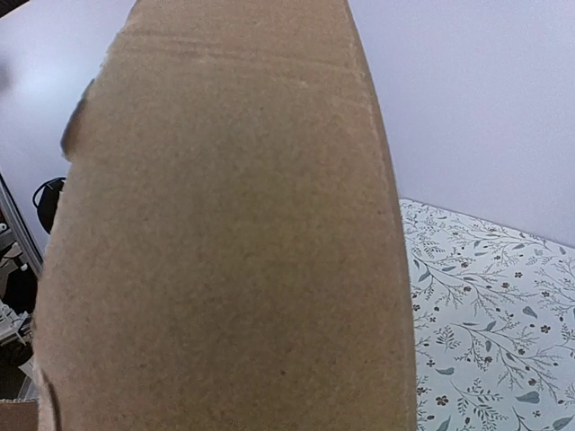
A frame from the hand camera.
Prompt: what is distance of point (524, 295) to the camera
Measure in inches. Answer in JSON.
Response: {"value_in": 15.9}

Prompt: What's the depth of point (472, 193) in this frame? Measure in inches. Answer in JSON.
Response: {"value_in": 26.0}

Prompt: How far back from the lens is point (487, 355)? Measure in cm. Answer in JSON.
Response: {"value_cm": 34.8}

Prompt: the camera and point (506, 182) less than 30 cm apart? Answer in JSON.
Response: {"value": false}

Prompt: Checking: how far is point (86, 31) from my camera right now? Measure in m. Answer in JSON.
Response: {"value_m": 0.526}

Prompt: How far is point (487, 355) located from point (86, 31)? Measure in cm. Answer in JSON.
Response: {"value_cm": 101.2}

